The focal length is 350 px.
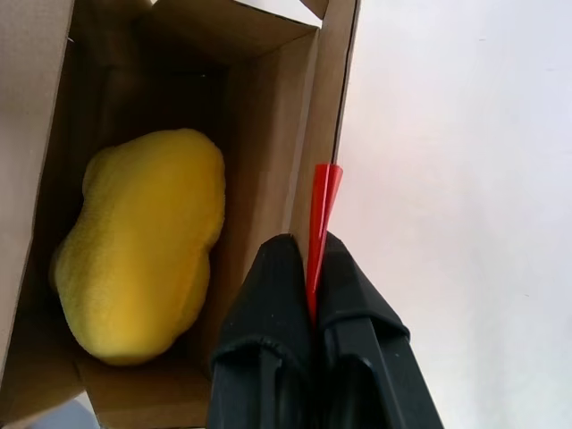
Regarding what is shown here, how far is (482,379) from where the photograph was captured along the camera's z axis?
171 millimetres

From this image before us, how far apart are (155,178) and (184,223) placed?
0.74 inches

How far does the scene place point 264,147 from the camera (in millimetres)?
131

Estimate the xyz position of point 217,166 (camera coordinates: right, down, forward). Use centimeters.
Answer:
(-2.4, -1.8, 13.8)

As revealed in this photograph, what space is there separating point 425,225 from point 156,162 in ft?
0.444

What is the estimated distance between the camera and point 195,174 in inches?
5.06

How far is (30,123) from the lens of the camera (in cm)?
8.3

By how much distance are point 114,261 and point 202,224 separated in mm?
32

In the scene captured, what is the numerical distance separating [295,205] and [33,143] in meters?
0.070

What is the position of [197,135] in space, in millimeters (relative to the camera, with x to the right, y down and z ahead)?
(-32, -29, 135)

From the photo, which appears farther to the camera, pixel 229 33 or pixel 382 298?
pixel 229 33

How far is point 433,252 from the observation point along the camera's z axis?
7.13 inches

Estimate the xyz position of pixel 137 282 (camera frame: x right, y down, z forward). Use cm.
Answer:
(-4.7, 2.3, 11.7)

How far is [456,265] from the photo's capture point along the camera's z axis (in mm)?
180

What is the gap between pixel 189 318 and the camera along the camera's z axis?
0.130 m

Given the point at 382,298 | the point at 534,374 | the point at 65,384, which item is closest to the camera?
the point at 382,298

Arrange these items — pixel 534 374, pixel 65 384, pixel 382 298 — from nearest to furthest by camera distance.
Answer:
pixel 382 298
pixel 65 384
pixel 534 374

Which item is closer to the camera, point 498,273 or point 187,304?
point 187,304

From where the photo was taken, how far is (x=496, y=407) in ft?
0.553

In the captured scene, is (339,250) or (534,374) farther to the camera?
(534,374)

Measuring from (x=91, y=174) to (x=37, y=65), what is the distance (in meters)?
0.055

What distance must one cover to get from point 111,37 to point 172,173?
68mm

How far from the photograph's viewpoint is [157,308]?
12.0 centimetres
